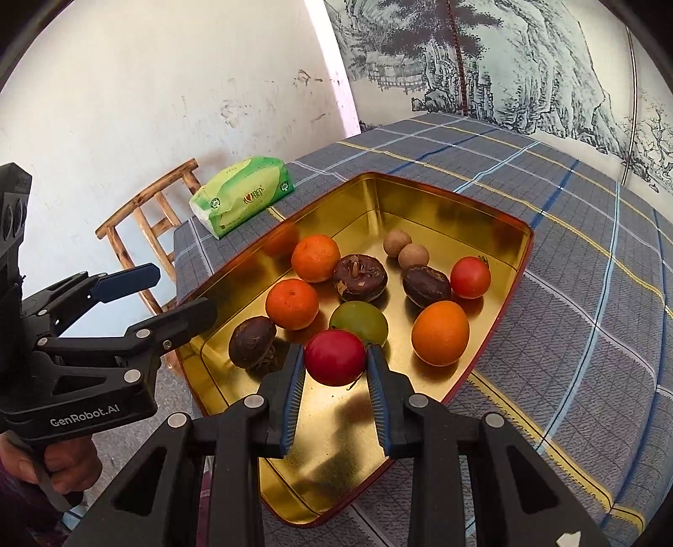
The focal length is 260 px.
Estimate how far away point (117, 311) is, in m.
0.785
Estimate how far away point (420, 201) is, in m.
0.221
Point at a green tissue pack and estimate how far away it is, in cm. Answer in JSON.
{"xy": [253, 183], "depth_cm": 31.0}
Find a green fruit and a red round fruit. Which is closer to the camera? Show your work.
Green fruit: at (358, 318), depth: about 15.2 cm
Red round fruit: at (335, 356), depth: about 10.9 cm
Compare the depths: 10.9 < 15.2
Answer: red round fruit
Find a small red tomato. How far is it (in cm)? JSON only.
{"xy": [470, 274], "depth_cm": 16.3}
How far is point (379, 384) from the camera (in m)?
0.089
